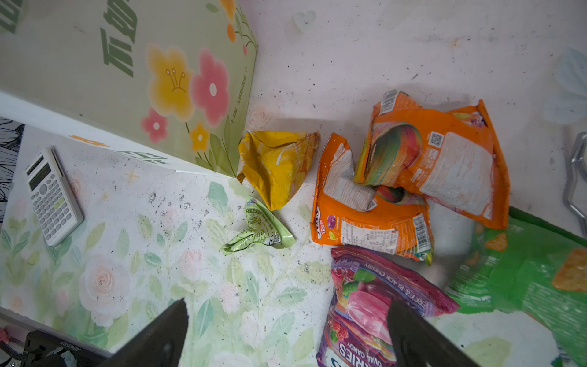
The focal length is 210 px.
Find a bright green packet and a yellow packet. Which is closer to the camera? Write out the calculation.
Bright green packet: at (266, 231), depth ≈ 25.8 cm
Yellow packet: at (276, 153), depth ≈ 20.5 cm
Comparison: 20.5 < 25.8
Closer to the camera: yellow packet
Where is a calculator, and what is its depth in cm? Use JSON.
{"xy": [56, 207], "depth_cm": 37.6}
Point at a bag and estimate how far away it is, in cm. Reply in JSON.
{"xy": [431, 152], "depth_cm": 18.7}
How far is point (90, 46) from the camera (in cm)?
12.5
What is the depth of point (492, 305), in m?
0.19
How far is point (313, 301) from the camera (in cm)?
27.2
